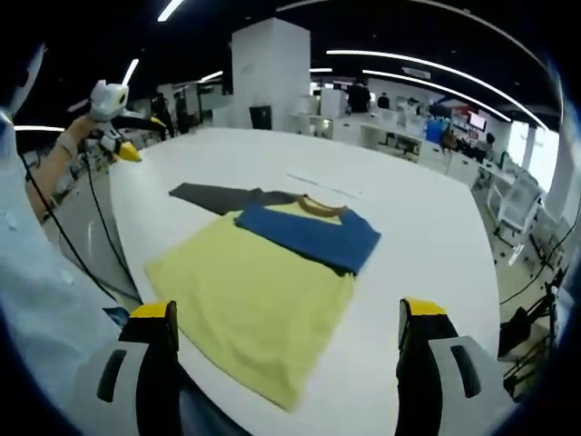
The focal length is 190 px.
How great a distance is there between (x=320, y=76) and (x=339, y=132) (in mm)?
4173

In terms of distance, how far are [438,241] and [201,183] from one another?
2.491 ft

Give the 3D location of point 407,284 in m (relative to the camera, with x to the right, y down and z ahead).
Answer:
(0.220, 0.122, 0.287)

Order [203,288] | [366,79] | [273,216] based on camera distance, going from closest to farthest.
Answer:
1. [203,288]
2. [273,216]
3. [366,79]

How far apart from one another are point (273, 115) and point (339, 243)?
9.536 ft

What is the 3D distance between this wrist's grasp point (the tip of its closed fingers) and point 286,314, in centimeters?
15.5

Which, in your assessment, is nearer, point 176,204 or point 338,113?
point 176,204

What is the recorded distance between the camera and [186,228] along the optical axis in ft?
1.407

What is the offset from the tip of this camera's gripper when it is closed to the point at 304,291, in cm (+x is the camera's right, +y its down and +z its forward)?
(1.7, 6.1, 16.4)

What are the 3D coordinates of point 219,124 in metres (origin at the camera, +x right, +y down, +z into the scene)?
(-0.796, -1.098, 1.972)

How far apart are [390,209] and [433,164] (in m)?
1.877

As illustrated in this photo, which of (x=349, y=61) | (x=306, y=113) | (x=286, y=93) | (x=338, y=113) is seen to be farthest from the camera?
(x=349, y=61)

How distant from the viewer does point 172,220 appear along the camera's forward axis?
457 millimetres

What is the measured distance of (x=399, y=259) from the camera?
33.8 cm

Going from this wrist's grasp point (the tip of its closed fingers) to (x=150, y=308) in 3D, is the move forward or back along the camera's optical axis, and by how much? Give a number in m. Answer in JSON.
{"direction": "back", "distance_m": 0.051}

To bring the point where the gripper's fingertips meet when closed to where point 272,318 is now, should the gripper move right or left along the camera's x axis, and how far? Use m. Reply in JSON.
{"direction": "left", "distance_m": 0.032}

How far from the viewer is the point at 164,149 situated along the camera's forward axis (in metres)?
1.211

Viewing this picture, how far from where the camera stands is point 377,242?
379mm

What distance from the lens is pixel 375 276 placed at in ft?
1.020

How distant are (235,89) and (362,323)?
12.517 ft

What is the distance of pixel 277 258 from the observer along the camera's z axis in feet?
1.155

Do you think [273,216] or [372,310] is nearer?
[372,310]

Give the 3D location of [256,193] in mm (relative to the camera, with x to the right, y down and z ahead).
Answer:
(-89, -71, 556)

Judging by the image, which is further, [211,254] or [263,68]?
[263,68]

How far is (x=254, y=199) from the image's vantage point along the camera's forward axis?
0.530 m

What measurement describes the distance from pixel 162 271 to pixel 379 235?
18.34 inches

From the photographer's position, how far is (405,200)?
53.0cm
